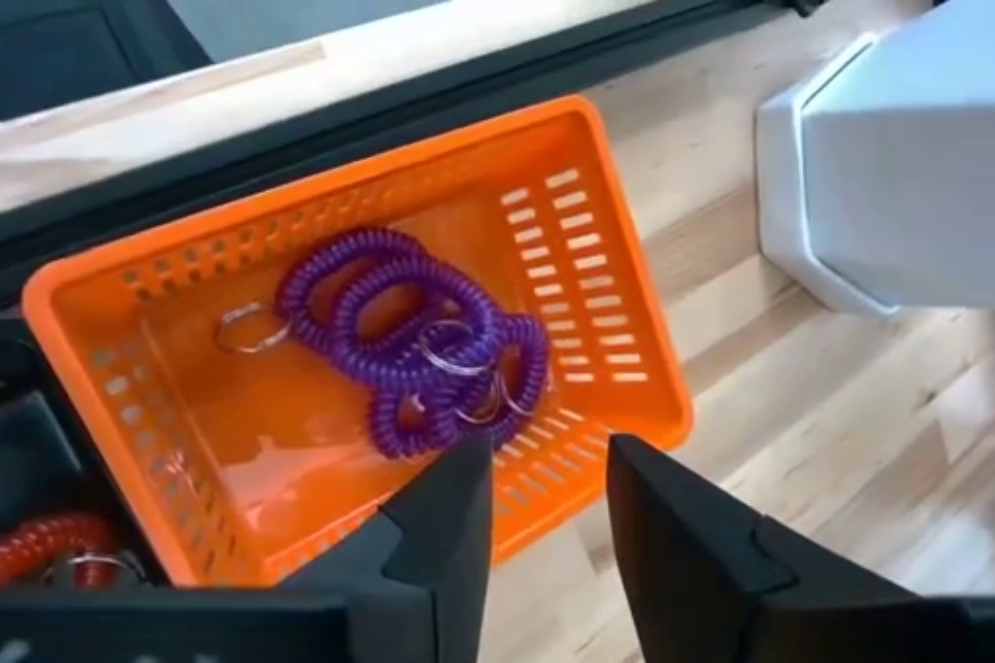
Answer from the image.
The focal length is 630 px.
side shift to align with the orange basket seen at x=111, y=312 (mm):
left: 111
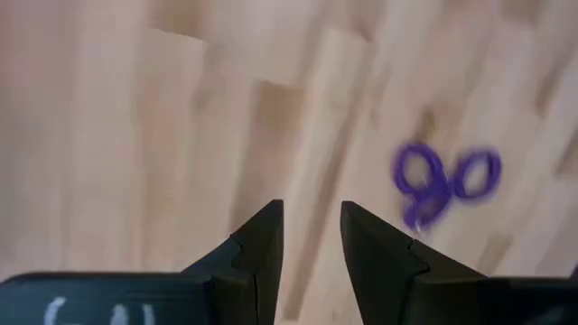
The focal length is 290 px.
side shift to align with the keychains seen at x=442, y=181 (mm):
right: 130
